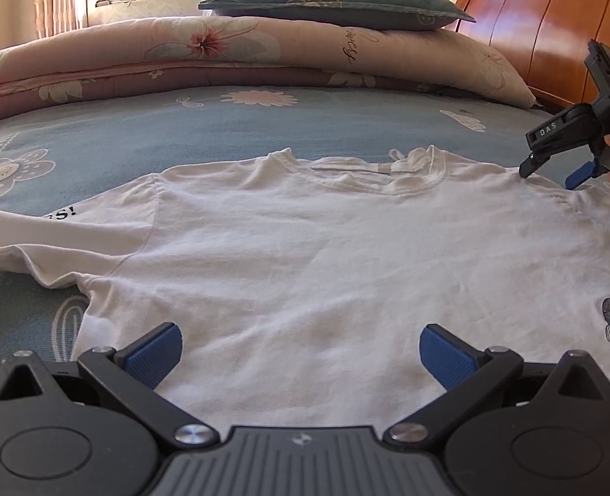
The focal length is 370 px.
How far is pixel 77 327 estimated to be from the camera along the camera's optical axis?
0.549ft

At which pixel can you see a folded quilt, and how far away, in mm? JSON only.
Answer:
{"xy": [227, 56], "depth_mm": 729}

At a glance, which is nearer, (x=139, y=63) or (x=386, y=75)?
(x=139, y=63)

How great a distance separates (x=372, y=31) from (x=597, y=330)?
2.806 ft

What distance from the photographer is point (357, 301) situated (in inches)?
8.06

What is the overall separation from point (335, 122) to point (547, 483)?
1.755 ft

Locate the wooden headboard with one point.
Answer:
[600,12]

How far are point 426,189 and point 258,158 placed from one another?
170 mm

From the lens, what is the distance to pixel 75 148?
0.413m

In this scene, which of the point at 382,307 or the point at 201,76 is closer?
the point at 382,307

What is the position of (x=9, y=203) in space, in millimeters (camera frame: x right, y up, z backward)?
(-304, 43, -283)

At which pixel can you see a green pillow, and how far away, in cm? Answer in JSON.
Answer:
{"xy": [330, 2], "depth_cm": 78.5}

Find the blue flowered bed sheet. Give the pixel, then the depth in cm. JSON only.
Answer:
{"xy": [119, 139], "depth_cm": 43.1}

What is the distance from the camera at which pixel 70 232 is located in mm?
208

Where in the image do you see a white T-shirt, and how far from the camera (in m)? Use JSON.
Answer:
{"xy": [305, 243], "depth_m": 0.252}

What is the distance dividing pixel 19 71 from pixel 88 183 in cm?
71.0

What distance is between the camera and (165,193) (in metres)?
0.285

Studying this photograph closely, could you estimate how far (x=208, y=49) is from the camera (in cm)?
71.0

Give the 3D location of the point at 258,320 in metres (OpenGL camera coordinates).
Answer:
(-0.024, -0.038, -0.188)

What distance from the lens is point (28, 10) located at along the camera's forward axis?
150.9cm

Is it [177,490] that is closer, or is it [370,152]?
[177,490]

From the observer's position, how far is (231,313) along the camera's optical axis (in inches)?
7.46
